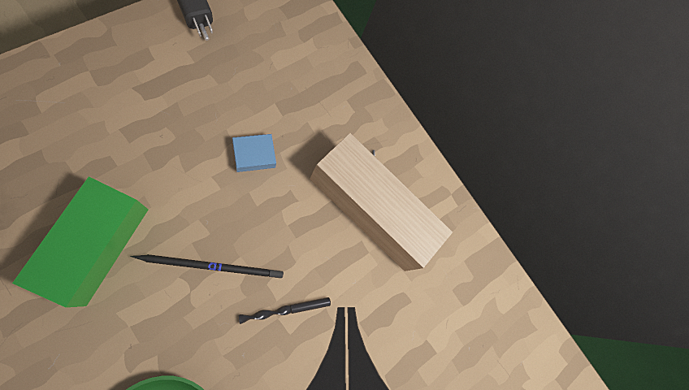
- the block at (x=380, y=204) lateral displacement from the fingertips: right by 4 cm
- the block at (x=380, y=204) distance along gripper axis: 25 cm
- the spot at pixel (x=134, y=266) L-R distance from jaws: left by 19 cm
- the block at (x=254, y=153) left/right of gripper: left
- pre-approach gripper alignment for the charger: left by 15 cm, up by 4 cm
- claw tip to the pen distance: 29 cm
